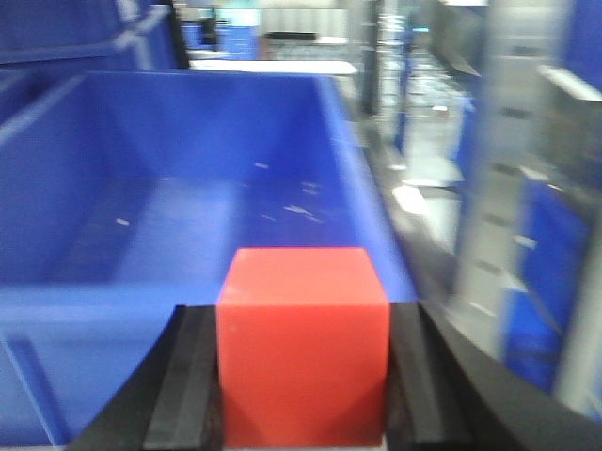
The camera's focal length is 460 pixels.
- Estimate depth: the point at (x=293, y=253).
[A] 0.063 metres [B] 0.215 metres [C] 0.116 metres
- C
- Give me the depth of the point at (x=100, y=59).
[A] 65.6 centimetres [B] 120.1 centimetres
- A
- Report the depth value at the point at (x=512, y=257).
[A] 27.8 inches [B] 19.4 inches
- B
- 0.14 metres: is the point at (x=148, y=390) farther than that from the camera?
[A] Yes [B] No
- B
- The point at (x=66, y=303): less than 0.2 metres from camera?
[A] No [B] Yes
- A
